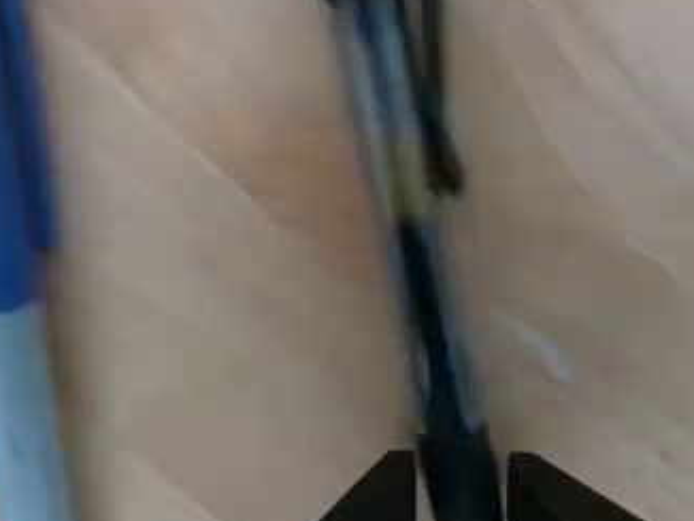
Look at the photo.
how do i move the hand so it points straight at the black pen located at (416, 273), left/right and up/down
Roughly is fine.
The alignment correction needed for the black pen located at (416, 273) in the end effector's frame is 1 centimeter to the left and 3 centimeters up.
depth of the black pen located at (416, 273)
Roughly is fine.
The depth of the black pen located at (416, 273) is 10 centimeters.
